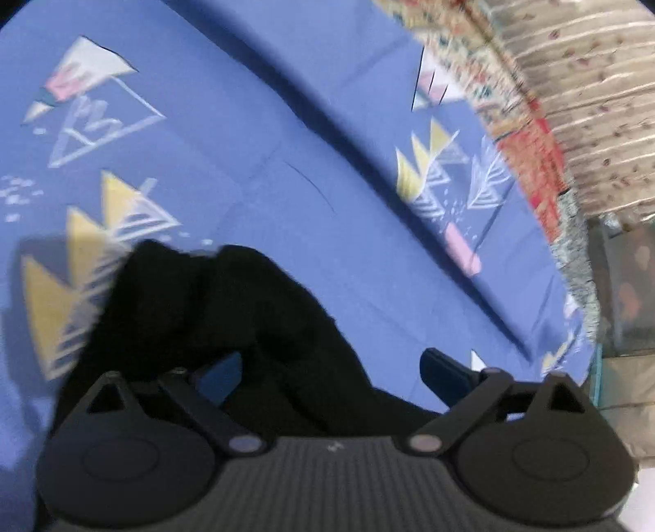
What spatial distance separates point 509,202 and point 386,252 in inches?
8.56

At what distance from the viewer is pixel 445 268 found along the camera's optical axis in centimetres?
37.0

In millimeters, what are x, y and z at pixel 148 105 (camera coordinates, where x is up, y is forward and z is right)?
(135, 172, -143)

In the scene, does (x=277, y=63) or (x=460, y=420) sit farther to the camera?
(x=277, y=63)

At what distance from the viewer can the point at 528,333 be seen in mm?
470

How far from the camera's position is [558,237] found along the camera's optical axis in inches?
18.20

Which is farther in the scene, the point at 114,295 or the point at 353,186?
the point at 353,186

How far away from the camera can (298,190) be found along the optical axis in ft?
0.828

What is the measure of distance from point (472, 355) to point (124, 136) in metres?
0.464

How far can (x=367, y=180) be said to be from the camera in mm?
304

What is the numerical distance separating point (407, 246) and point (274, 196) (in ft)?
0.541

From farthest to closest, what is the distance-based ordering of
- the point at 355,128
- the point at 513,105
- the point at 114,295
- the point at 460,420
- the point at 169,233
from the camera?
the point at 513,105 > the point at 355,128 > the point at 169,233 > the point at 114,295 > the point at 460,420

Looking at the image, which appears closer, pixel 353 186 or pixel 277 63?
pixel 277 63

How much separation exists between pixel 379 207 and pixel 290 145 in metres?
0.116

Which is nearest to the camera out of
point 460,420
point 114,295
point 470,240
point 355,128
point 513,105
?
point 460,420

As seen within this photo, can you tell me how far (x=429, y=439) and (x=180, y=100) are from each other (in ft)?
0.874

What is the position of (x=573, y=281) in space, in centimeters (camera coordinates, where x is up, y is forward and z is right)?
(0.0, 53.9, 54.5)

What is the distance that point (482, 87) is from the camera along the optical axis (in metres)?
0.328

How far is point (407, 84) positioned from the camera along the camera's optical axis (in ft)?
0.912

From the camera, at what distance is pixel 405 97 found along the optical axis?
0.923 ft

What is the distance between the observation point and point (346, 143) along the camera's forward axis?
27.8cm

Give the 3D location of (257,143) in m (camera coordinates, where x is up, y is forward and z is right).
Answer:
(0.116, 0.233, -0.065)

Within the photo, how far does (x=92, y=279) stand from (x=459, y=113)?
1.298 feet
